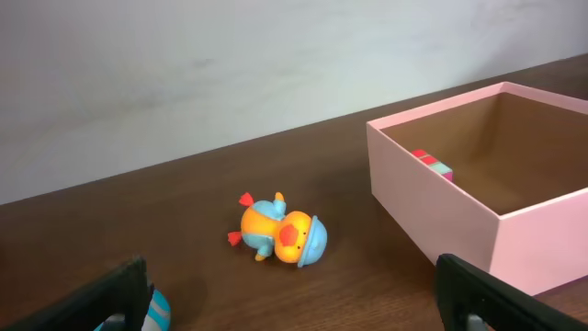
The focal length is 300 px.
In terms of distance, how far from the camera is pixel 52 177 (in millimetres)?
583

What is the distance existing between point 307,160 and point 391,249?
231mm

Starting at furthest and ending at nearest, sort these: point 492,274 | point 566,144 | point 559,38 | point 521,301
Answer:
point 559,38, point 566,144, point 492,274, point 521,301

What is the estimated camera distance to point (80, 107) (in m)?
0.534

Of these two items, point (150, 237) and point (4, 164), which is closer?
point (150, 237)

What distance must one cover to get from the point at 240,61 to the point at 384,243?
0.411 meters

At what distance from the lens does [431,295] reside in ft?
0.841

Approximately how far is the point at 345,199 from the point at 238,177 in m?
0.194

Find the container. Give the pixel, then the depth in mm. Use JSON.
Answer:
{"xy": [441, 207], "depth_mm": 241}

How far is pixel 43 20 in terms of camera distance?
467 mm

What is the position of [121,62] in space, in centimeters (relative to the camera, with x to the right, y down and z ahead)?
(-30.2, -18.1, 51.4)

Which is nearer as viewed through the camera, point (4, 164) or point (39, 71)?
point (39, 71)

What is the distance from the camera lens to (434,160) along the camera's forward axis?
1.064 feet

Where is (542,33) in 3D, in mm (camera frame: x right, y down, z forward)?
(533, -286, 636)

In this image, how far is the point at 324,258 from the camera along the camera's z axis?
1.034ft

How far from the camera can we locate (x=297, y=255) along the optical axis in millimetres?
289

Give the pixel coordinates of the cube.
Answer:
(434, 165)

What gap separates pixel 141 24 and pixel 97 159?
27.5 centimetres

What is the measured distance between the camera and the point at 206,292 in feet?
1.004
